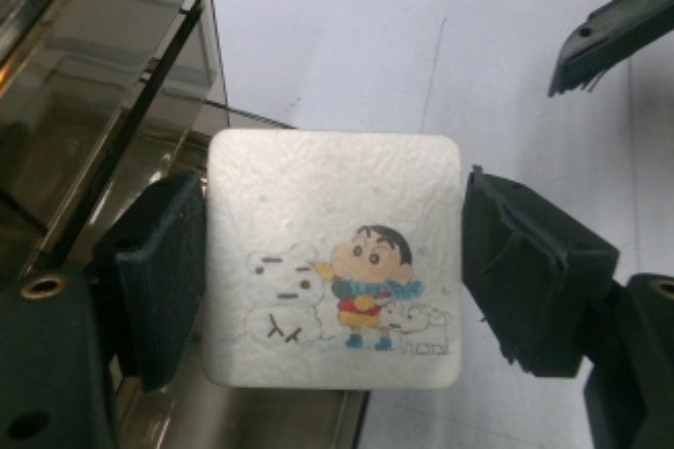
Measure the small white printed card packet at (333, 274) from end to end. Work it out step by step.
True size ≈ 5.3 cm
Edge pixels: (330, 389), (337, 132)
Size in pixels = √((337 − 330)² + (389 − 132)²) = 257 px
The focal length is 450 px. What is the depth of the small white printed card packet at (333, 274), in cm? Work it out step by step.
Distance from the camera = focal length × true size ÷ size in pixels = 450 × 5.3 ÷ 257 = 9.3 cm
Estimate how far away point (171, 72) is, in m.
0.117
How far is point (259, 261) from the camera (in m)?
0.090
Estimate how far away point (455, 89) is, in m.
0.208
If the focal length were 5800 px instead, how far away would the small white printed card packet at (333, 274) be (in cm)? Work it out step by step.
Distance from the camera = focal length × true size ÷ size in pixels = 5800 × 5.3 ÷ 257 = 119.6 cm
